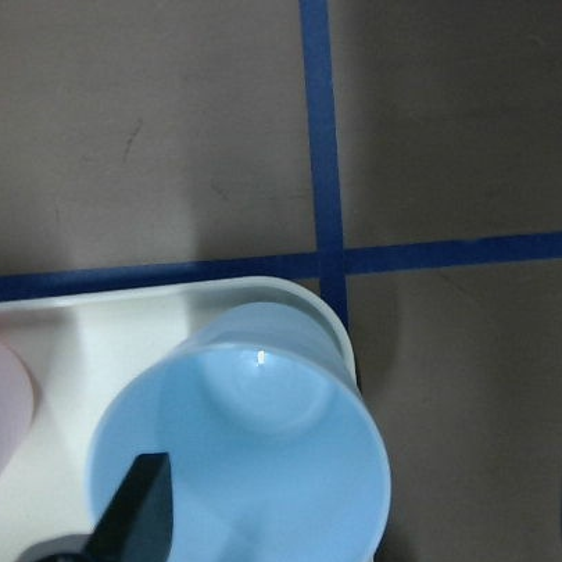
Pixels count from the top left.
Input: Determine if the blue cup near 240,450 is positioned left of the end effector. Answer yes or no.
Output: Yes.
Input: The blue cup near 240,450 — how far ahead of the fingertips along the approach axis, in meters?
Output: Only counting the approach direction, the blue cup near 240,450 is forward of the fingertip plane by 0.044 meters.
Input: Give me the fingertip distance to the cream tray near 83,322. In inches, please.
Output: The straight-line distance between the gripper tips and the cream tray near 83,322 is 4.4 inches.
